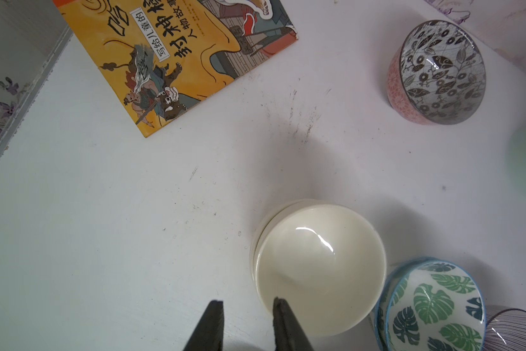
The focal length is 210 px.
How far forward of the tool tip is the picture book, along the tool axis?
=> About 22.5 cm.
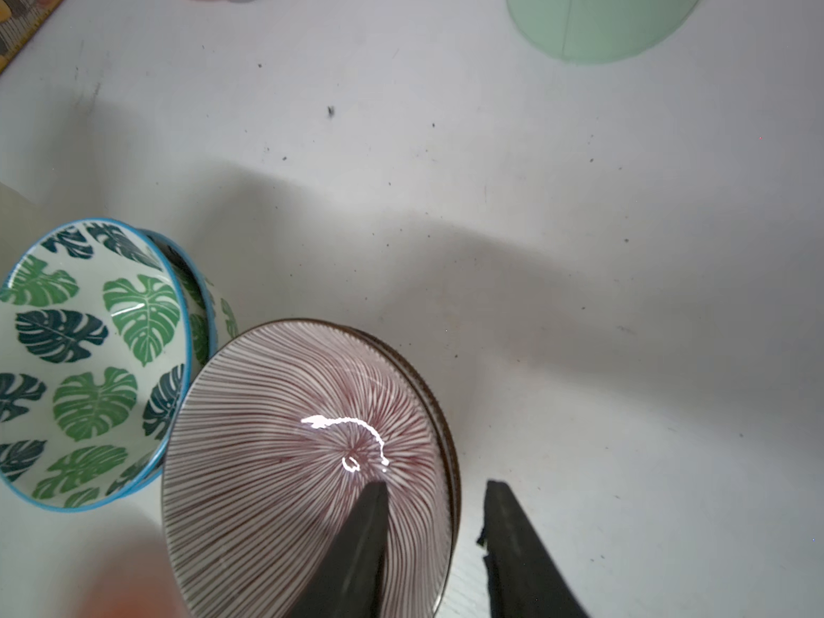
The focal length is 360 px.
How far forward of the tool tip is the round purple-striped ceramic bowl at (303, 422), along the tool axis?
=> About 5.8 cm.
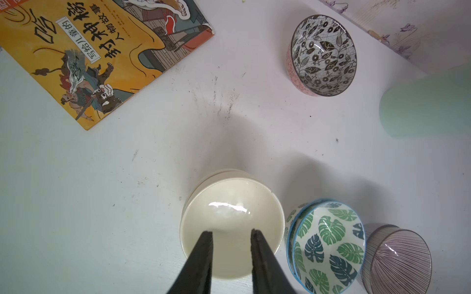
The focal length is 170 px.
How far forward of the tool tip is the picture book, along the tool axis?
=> About 18.6 cm.
